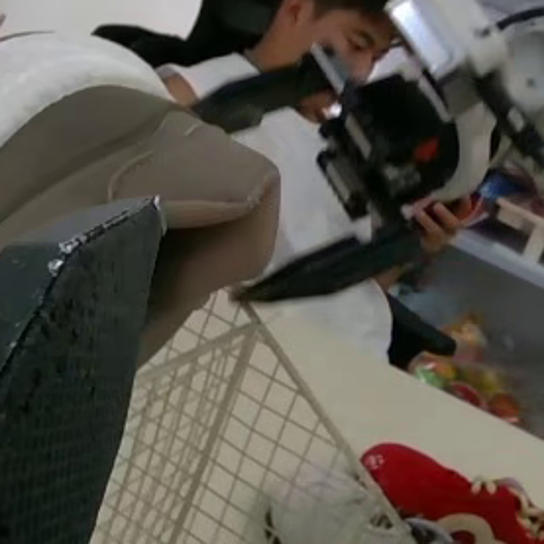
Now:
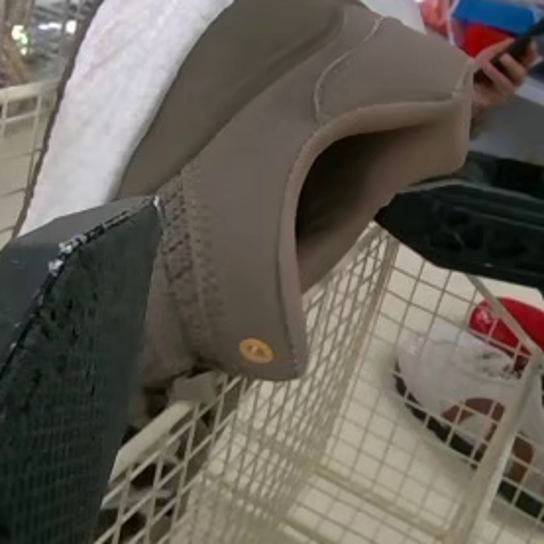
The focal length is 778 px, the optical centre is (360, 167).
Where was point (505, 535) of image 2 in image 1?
out of view
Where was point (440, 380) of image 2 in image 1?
[308, 530]
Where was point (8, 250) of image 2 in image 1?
on the gripper
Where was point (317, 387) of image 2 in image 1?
[153, 517]
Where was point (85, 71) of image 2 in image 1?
out of view
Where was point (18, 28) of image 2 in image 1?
out of view
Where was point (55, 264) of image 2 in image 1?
on the gripper
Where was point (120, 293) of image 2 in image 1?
on the gripper
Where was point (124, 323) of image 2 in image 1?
on the gripper
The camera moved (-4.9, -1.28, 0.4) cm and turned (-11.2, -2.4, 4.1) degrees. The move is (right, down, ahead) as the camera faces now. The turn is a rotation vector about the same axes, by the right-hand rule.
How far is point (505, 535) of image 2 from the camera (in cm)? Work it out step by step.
In image 1: out of view, so can't triangulate
Estimated depth ~ 41.8 cm
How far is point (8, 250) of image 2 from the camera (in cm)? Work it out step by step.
In image 1: it moves with the camera, so can't triangulate
Estimated depth ~ 7.6 cm
